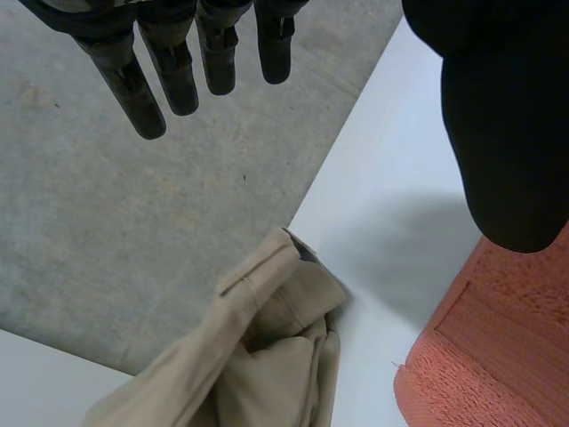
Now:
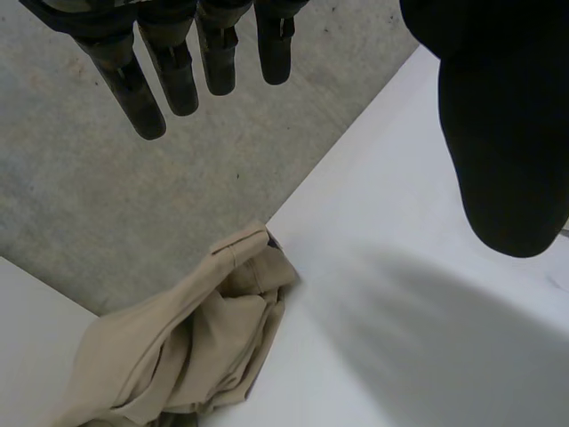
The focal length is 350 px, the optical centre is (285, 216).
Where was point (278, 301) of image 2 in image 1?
[329, 332]
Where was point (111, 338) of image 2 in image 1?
out of view
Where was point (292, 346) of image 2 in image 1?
[366, 407]
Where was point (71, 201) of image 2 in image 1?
[61, 248]
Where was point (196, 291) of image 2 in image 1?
[207, 361]
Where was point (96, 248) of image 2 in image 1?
[102, 295]
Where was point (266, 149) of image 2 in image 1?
[270, 138]
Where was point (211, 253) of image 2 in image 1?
[219, 295]
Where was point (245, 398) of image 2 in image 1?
out of view
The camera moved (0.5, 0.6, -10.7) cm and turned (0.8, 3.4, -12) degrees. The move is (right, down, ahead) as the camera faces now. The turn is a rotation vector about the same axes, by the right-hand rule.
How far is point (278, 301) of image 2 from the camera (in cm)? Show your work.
In image 1: (329, 332)
Lens distortion: small
Without the rotation = (329, 332) rotated by (-0.8, -3.4, 12) degrees = (283, 341)
Disparity in y = 341 - 301 = 40 px
Pixels from centre = 341 - 216 = 125 px
Depth = (focal length * move down - pixels from centre * move ahead) / disparity = (350 * 0.6 - 125 * (-10.7)) / 40 = (210 - (-1337.5)) / 40 = 1547.5 / 40 = 38.7 cm
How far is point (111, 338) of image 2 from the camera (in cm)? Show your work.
In image 1: out of view, so can't triangulate
Estimated depth ~ 28.4 cm
